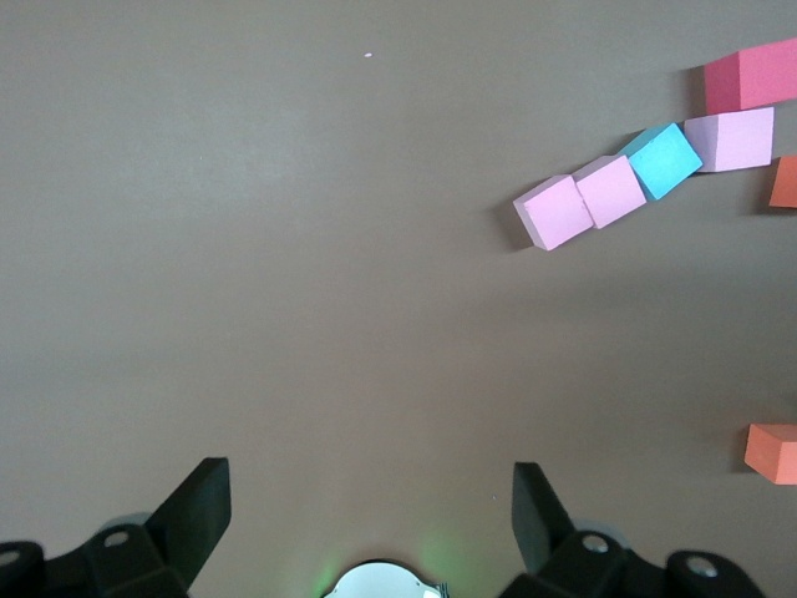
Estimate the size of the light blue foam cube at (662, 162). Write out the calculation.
Actual span ≈ 6.9 cm
Opposite edges: (643, 133), (677, 184)
Span in pixels = √((677 - 643)² + (184 - 133)²) = 61 px
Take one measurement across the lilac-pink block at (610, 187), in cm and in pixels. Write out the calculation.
Actual span ≈ 6.1 cm
Opposite edges: (584, 200), (635, 176)
Span in pixels = √((635 - 584)² + (200 - 176)²) = 56 px
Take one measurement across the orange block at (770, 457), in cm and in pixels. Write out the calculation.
Actual span ≈ 7.4 cm
Opposite edges: (770, 425), (770, 480)
Span in pixels = 480 - 425 = 55 px
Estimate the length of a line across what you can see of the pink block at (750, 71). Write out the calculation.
Actual span ≈ 5.9 cm
Opposite edges: (746, 49), (758, 104)
Span in pixels = √((758 - 746)² + (104 - 49)²) = 56 px
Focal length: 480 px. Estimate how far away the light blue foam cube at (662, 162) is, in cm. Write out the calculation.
Distance from the camera = focal length · actual span / span in pixels = 480 · 6.9 / 61 = 54.3 cm
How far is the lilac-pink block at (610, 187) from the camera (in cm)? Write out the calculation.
Distance from the camera = focal length · actual span / span in pixels = 480 · 6.1 / 56 = 52.3 cm
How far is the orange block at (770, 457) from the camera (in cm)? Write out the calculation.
Distance from the camera = focal length · actual span / span in pixels = 480 · 7.4 / 55 = 64.6 cm
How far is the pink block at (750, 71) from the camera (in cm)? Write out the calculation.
Distance from the camera = focal length · actual span / span in pixels = 480 · 5.9 / 56 = 50.6 cm
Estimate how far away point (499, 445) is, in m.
0.680
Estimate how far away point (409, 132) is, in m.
0.578
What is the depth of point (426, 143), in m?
0.581
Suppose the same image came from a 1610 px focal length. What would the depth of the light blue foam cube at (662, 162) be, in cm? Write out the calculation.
Distance from the camera = focal length · actual span / span in pixels = 1610 · 6.9 / 61 = 182.1 cm
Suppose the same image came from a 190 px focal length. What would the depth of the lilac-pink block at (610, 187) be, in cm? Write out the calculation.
Distance from the camera = focal length · actual span / span in pixels = 190 · 6.1 / 56 = 20.7 cm
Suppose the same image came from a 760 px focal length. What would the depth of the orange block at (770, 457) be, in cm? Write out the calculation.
Distance from the camera = focal length · actual span / span in pixels = 760 · 7.4 / 55 = 102.3 cm
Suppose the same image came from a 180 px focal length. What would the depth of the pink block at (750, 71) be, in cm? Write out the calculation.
Distance from the camera = focal length · actual span / span in pixels = 180 · 5.9 / 56 = 19.0 cm
